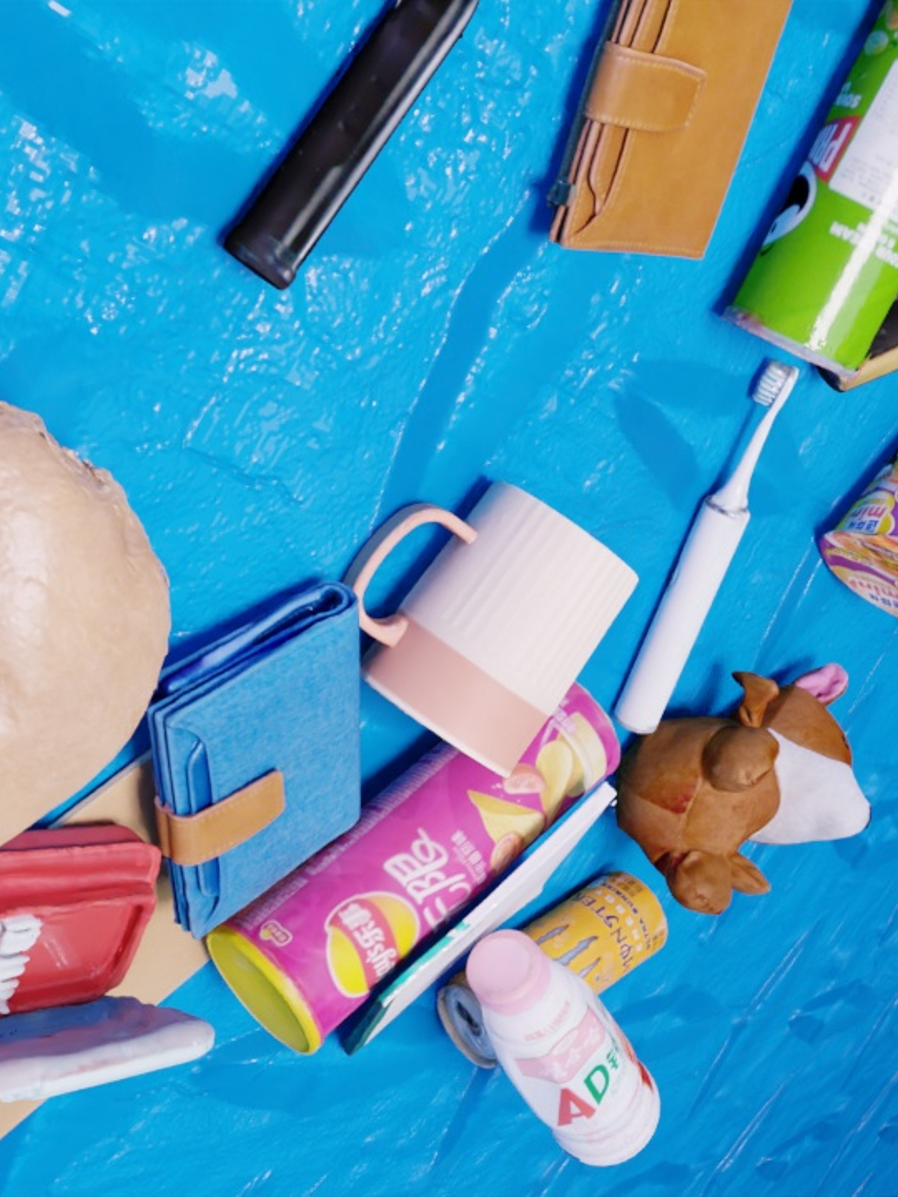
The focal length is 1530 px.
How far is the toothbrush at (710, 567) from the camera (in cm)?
82.7
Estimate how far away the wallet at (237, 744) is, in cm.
63.1
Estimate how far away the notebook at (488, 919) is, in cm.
78.7
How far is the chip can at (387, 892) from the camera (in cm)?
72.3
